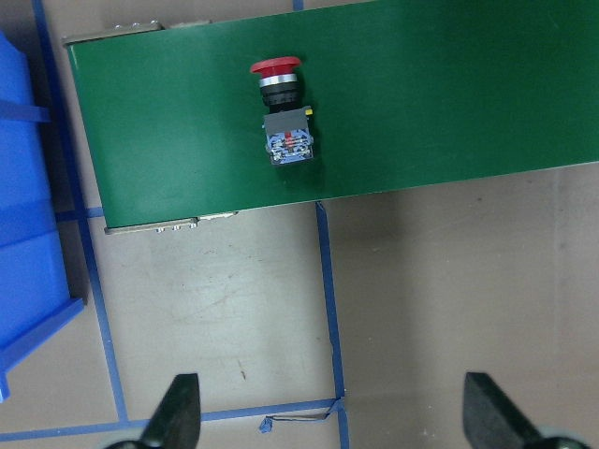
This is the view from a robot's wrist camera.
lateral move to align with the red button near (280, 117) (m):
left: 0.029
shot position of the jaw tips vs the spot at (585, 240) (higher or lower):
lower
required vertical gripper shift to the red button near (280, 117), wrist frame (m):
up: 0.122
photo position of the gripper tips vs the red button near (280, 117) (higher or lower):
lower
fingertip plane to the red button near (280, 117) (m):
0.185
